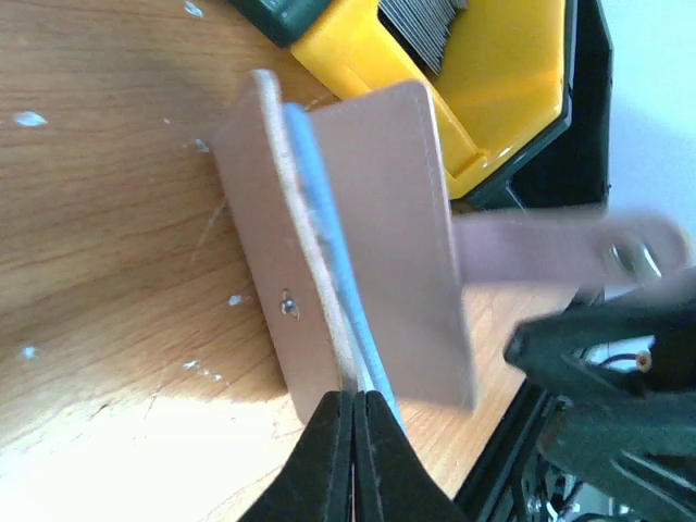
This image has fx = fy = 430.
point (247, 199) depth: 5.3 inches.
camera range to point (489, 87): 8.7 inches.
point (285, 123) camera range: 4.3 inches.
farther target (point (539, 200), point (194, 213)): Point (539, 200).
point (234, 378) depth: 6.0 inches.
